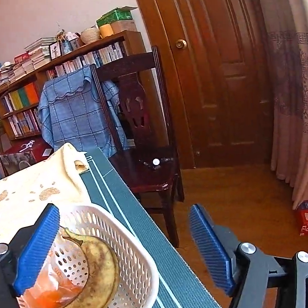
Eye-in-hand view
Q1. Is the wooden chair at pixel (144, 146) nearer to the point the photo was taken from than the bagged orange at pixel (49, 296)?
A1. No.

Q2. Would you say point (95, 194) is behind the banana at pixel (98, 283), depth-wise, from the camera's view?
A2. Yes.

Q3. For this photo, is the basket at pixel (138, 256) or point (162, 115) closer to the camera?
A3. The basket at pixel (138, 256).

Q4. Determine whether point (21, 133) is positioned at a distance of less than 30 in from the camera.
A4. No.

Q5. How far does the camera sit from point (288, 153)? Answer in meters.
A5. Roughly 1.069 m.

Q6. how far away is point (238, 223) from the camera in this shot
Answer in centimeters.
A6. Roughly 106.0 cm.

